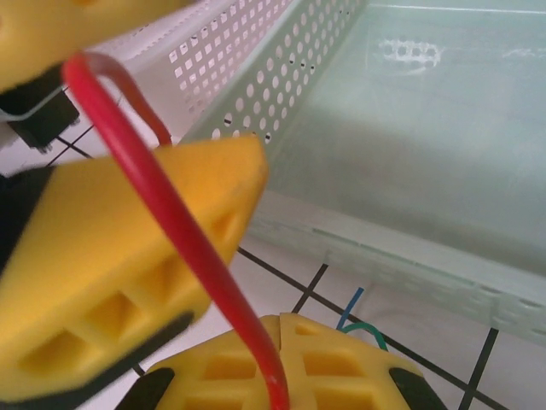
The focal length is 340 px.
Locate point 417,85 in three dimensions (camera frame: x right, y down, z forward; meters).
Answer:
(0.128, -0.108, 0.295)

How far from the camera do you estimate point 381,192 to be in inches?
9.62

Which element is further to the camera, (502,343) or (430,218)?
(430,218)

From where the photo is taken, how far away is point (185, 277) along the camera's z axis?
2.46 inches

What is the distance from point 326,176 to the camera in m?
0.262

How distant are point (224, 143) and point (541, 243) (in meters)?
0.219

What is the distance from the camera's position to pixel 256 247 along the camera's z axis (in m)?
0.242

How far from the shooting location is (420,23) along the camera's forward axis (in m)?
0.342

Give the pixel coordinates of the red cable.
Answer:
(185, 239)

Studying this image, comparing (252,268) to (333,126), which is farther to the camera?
(333,126)

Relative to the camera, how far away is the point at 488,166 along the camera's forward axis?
9.34 inches

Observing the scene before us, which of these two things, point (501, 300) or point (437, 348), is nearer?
point (501, 300)

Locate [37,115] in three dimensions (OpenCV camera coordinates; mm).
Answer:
(-81, -32, 115)

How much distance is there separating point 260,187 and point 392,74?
11.68 inches

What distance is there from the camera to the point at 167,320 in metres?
0.063

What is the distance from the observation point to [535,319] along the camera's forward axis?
5.82 inches

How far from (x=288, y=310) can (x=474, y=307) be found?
10.3 centimetres

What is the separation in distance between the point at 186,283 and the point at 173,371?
0.057 feet
